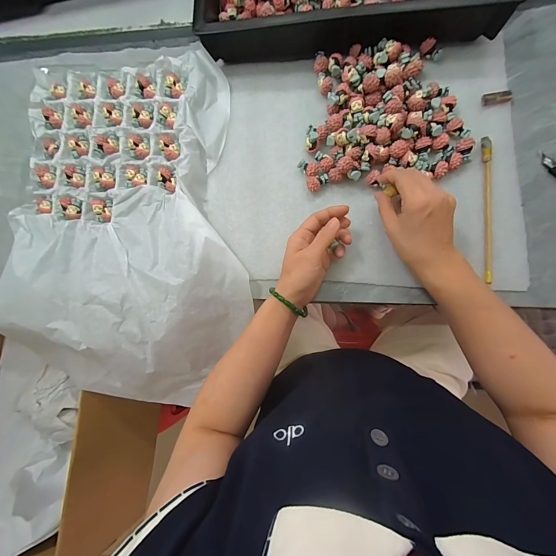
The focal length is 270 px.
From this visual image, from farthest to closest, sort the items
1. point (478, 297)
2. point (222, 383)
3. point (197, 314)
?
point (197, 314), point (222, 383), point (478, 297)

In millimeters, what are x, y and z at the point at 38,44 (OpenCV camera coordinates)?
(-409, -398, 457)

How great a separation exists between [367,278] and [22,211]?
1.638 ft

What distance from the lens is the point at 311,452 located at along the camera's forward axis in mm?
215

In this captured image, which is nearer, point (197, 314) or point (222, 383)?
point (222, 383)

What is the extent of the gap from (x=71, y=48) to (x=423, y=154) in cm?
58.5

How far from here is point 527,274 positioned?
329 mm

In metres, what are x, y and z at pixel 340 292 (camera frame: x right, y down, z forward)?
(0.084, 0.019, 0.357)

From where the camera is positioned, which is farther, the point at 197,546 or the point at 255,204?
the point at 255,204

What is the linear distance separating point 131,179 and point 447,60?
0.463 metres

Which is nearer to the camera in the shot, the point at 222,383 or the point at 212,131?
the point at 222,383

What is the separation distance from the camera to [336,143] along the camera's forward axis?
0.347m

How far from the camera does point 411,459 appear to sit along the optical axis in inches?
8.32

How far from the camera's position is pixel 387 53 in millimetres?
344

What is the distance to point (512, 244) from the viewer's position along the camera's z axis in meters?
0.331

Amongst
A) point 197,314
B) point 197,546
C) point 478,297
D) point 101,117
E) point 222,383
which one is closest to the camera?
point 197,546

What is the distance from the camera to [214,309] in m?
0.369

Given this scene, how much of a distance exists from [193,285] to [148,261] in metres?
0.071

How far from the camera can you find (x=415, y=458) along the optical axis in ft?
0.695

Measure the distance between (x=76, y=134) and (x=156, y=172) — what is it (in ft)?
0.457

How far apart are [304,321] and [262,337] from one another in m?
0.244

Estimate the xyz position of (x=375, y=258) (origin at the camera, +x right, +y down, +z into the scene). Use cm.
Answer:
(12.9, -2.5, 35.4)

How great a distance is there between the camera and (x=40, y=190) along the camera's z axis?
1.308 feet
